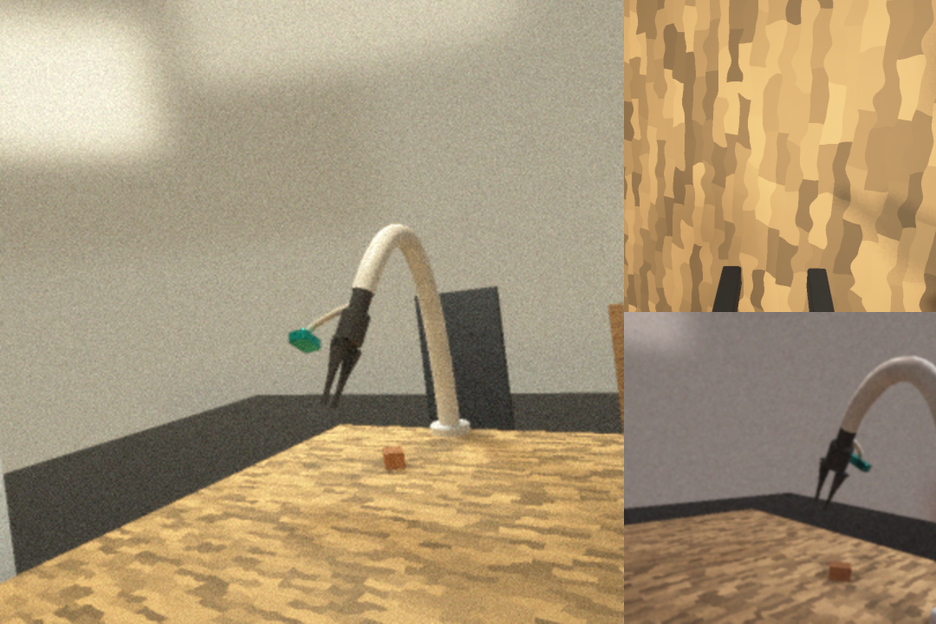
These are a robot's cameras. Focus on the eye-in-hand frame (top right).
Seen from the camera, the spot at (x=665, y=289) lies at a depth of thirty-nine centimetres.
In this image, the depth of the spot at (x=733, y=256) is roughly thirty-three centimetres.
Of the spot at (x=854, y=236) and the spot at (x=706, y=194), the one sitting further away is the spot at (x=706, y=194).
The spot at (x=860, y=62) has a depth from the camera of twenty-four centimetres.
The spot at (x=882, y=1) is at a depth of twenty-three centimetres.
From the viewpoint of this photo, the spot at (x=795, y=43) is twenty-six centimetres away.
